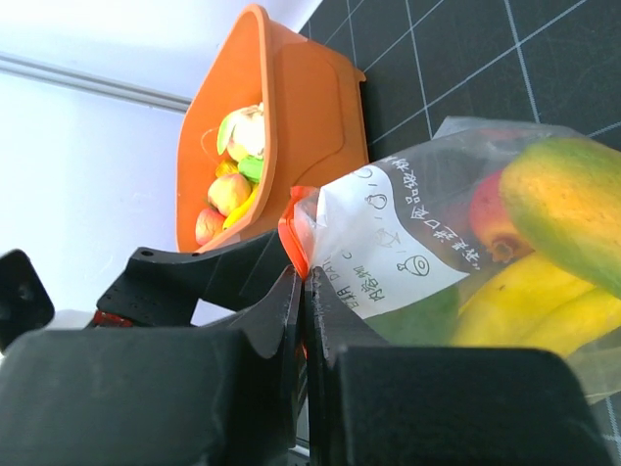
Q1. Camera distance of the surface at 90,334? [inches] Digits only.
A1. 1.4

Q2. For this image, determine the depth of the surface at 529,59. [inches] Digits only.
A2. 13.0

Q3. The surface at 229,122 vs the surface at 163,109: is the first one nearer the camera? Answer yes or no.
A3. yes

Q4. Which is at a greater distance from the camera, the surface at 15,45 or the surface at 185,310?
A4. surface at 15,45

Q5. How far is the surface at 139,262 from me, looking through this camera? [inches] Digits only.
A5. 9.3

